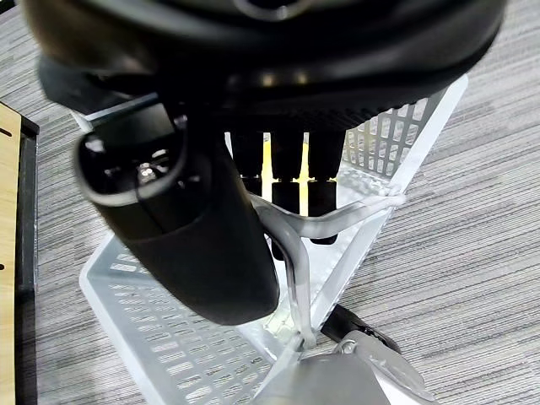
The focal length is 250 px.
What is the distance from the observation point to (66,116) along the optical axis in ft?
3.21

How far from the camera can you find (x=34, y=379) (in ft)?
2.16

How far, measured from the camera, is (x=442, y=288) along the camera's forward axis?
0.54m

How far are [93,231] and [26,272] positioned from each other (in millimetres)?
201

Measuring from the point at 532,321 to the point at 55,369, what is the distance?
112.8 centimetres

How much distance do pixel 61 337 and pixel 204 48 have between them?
94.4 centimetres

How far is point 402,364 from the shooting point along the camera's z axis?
0.735ft

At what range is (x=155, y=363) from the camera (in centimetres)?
22.5

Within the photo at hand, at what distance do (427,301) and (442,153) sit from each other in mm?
352

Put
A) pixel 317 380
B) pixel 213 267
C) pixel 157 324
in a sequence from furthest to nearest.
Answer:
1. pixel 157 324
2. pixel 317 380
3. pixel 213 267

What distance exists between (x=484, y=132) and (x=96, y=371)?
1.14 metres

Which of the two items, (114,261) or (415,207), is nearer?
(114,261)

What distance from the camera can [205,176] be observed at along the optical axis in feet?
0.20

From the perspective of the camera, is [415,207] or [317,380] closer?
[317,380]

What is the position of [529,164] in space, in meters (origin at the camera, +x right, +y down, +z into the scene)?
(0.590, -0.102, 0.569)

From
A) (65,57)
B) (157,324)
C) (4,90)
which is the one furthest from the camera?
(4,90)

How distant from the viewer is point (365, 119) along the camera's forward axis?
0.07 metres

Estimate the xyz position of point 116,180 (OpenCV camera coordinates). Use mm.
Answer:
(-36, -7, 59)

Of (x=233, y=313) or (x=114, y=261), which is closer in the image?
(x=233, y=313)

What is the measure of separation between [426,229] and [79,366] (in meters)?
0.94

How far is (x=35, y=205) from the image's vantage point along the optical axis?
0.82 meters

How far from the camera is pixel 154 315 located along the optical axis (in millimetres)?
276

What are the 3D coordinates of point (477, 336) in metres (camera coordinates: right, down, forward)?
(0.412, 0.251, 0.499)
